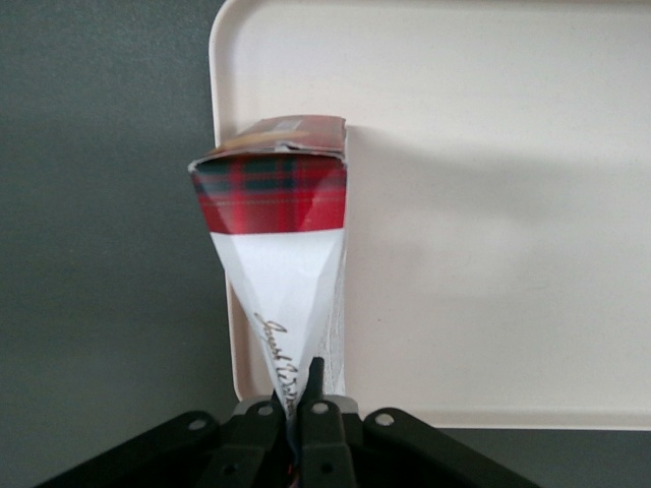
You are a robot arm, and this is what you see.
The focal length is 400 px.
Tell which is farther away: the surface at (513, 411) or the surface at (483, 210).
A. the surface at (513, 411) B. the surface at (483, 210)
A.
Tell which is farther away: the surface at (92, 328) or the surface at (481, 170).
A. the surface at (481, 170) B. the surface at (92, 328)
B.
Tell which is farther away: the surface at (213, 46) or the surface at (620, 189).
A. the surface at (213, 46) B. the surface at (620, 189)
B.
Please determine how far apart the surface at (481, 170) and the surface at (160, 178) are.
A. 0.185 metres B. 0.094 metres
A.
